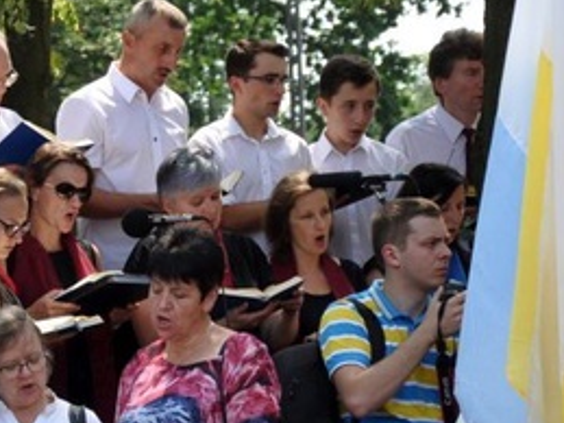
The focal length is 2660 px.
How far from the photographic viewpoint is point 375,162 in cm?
1045

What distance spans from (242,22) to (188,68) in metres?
3.29

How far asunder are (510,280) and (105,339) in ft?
8.04

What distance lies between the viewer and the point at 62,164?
29.2ft

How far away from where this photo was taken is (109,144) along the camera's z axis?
9.95m

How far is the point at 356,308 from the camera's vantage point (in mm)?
8523

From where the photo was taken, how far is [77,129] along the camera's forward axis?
9.85m

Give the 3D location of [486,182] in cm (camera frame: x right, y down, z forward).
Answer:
(54, -8, 704)

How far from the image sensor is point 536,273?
265 inches

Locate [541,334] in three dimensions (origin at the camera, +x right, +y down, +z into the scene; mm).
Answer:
(647, 308, 6668)

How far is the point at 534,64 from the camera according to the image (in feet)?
22.5

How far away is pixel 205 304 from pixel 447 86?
2733 mm

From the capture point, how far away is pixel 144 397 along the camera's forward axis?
8.17m

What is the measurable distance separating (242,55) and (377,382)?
225 centimetres

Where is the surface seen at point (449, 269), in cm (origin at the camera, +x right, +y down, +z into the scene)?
(57, 20, 911)

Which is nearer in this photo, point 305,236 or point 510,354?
point 510,354

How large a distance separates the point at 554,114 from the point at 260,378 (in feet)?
5.96

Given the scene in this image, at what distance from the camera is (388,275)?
8598 mm

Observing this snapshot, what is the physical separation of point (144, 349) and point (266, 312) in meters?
0.51
